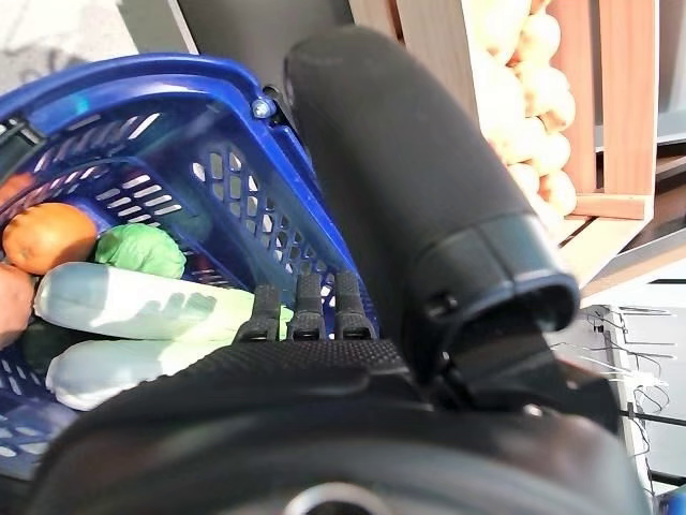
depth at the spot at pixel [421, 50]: 27.5 cm
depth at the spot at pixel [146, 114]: 23.2 cm
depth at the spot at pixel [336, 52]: 7.9 cm
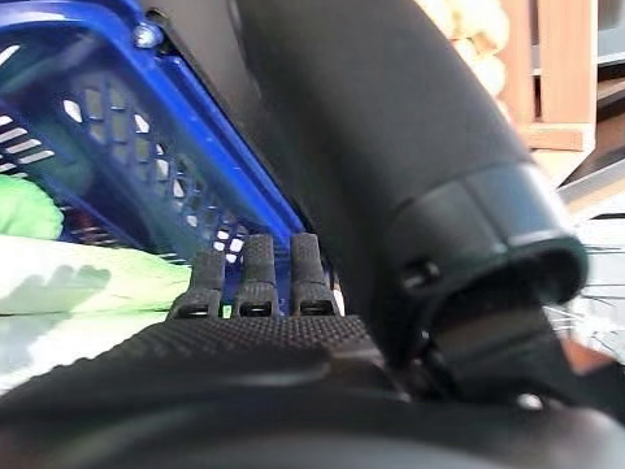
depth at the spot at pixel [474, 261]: 5.3 cm
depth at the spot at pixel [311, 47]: 6.8 cm
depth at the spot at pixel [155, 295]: 43.0 cm
